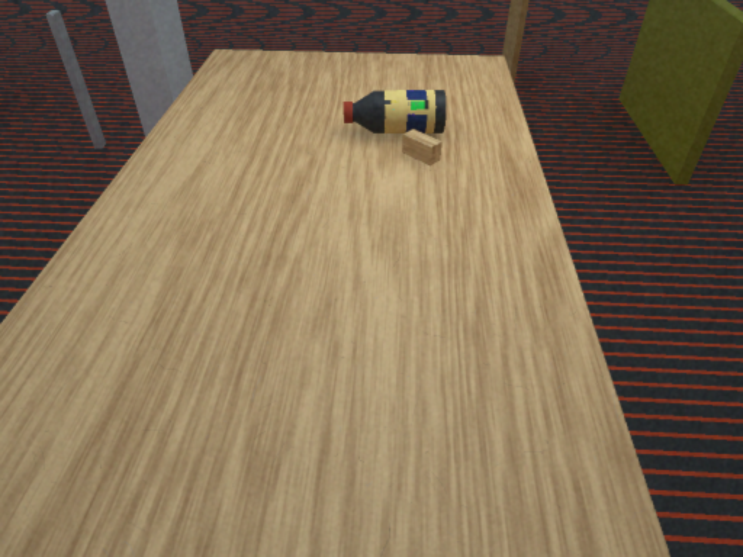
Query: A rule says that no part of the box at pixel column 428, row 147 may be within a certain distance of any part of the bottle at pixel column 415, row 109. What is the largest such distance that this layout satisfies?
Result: 2.0cm.
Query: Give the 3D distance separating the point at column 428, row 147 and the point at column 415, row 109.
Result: 7.6cm.
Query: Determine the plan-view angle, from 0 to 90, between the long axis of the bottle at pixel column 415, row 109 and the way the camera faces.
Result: 89°.
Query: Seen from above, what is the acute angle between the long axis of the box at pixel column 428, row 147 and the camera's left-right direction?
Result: 45°.
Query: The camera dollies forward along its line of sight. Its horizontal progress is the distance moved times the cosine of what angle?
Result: 42°.
